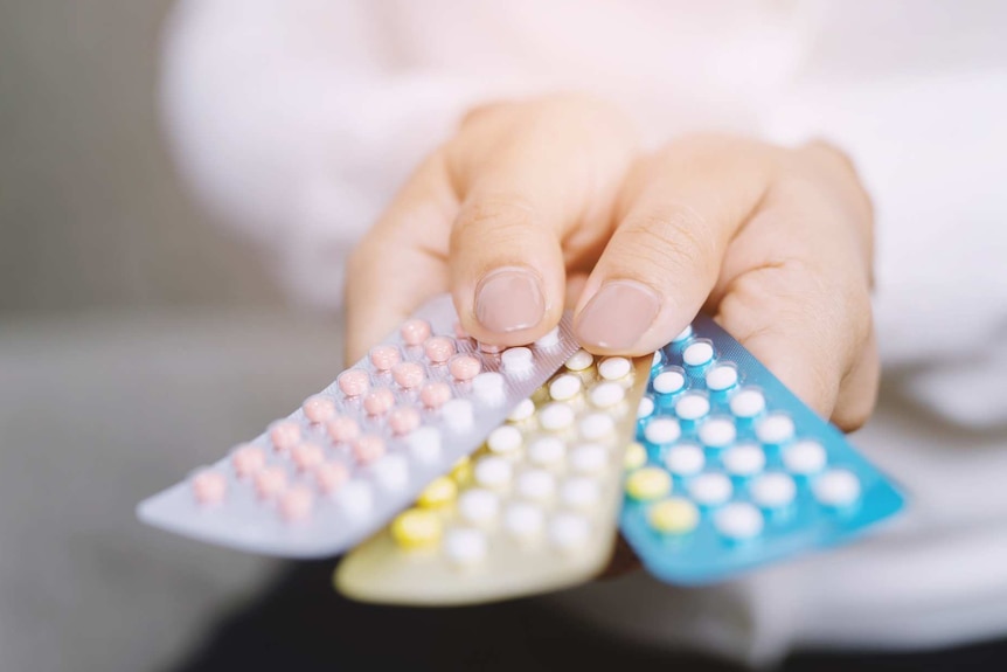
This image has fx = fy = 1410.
<question>Estimate depth: the yellow blister pack near 516,500. Use inches. Answer in JSON.</question>
<answer>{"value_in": 8.7}</answer>
<question>What depth does the camera see the blister pack near 361,442 at in inches? Answer in JSON.</question>
<answer>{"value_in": 9.0}</answer>
<question>Need the farther of the point at 707,521 and the point at 497,299 from the camera. Answer in JSON.</question>
<answer>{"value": "point at 497,299"}</answer>
<question>Does the point at 445,469 sit beyond the 4 in mark from the camera? Answer in JSON.</question>
<answer>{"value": true}</answer>
